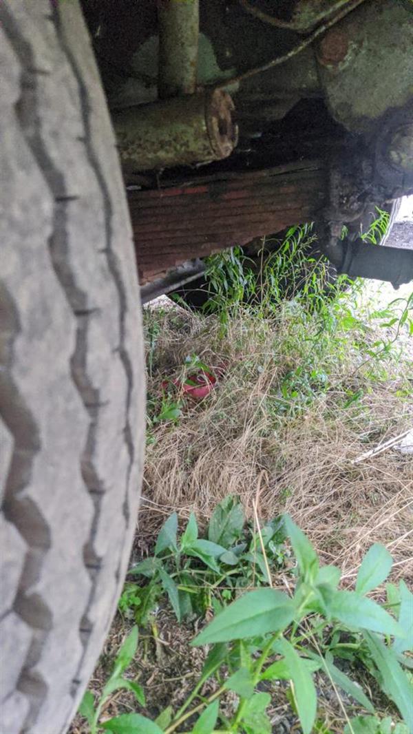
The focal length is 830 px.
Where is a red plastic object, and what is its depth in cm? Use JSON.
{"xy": [197, 383], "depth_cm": 166.3}
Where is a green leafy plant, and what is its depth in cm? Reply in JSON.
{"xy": [204, 563], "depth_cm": 117.9}
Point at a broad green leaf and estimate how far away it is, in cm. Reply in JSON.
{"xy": [249, 617], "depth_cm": 88.9}
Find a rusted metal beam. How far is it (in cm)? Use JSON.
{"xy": [222, 213], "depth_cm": 139.3}
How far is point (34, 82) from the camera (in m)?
0.769
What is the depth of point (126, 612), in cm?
109.9
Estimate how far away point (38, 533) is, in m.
0.780
